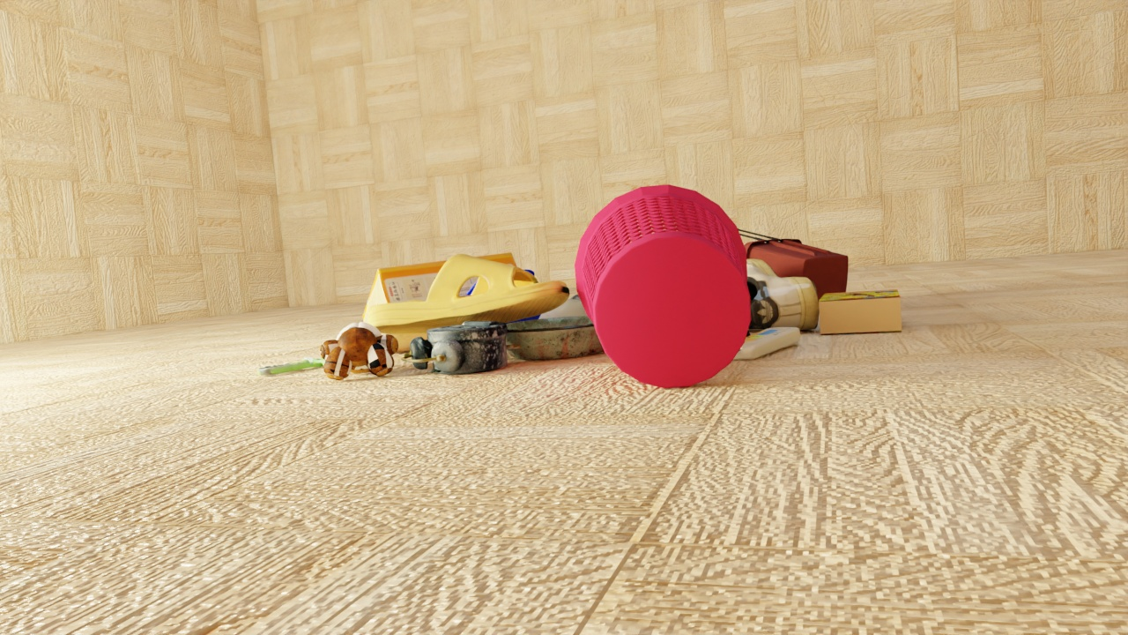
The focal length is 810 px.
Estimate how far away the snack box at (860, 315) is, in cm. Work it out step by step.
Edge pixels: (818, 314), (900, 310)
Physical size parallel to the image plane: about 10.0 cm
Size in the image = sqrt((900 - 818)^2 + (314 - 310)^2) = 82 px
Depth = focal length * physical size / size in the image = 810 * 10.0 / 82 = 98.8 cm
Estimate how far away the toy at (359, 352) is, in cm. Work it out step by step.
Edge pixels: (321, 350), (397, 350)
Physical size parallel to the image plane: about 8.8 cm
Size in the image = 397 - 321 = 76 px
Depth = focal length * physical size / size in the image = 810 * 8.8 / 76 = 93.8 cm
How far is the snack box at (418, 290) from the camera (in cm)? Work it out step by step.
Edge pixels: (371, 283), (515, 265)
Physical size parallel to the image plane: about 20.4 cm
Size in the image = sqrt((515 - 371)^2 + (283 - 265)^2) = 145 px
Depth = focal length * physical size / size in the image = 810 * 20.4 / 145 = 114.0 cm
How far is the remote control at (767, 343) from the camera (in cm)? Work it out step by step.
Edge pixels: (736, 354), (800, 334)
Physical size parallel to the image plane: about 7.1 cm
Size in the image = sqrt((800 - 736)^2 + (354 - 334)^2) = 67 px
Depth = focal length * physical size / size in the image = 810 * 7.1 / 67 = 85.8 cm
